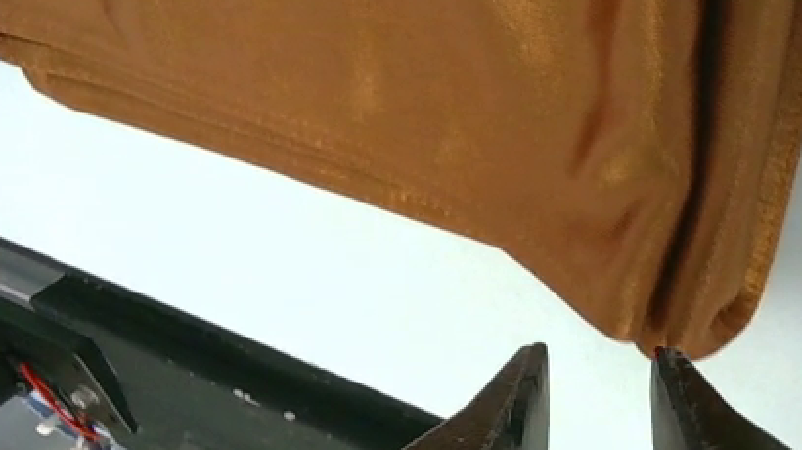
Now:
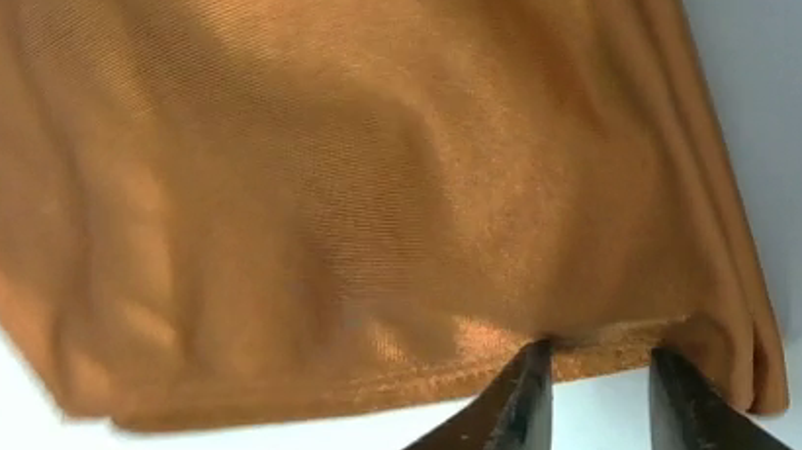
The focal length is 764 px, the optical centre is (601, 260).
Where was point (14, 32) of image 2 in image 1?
out of view
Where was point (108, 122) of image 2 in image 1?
out of view
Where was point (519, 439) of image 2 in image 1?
on the gripper
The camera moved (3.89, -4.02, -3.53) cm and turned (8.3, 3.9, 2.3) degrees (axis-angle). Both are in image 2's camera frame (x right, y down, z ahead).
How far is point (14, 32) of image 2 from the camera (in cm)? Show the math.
Same point in image 1: out of view, so can't triangulate
Depth ≈ 17.0 cm
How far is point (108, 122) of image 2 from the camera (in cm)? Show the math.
Same point in image 1: out of view, so can't triangulate
Depth ≈ 17.3 cm
